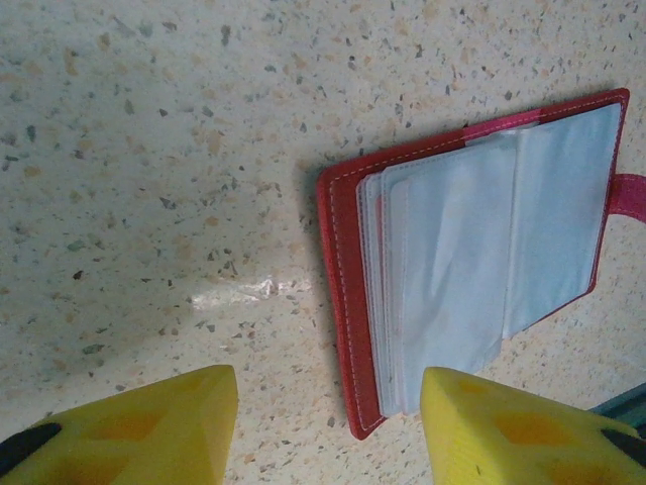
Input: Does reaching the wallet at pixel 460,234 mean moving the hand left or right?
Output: right
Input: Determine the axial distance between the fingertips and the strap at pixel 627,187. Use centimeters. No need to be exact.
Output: 11cm
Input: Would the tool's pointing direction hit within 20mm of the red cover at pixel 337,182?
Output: no
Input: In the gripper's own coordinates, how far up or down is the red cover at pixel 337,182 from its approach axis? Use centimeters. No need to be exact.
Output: up 4cm
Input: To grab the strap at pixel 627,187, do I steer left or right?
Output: right
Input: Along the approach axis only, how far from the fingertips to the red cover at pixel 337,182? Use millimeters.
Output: 37mm
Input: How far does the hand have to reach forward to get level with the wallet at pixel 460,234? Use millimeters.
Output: 55mm
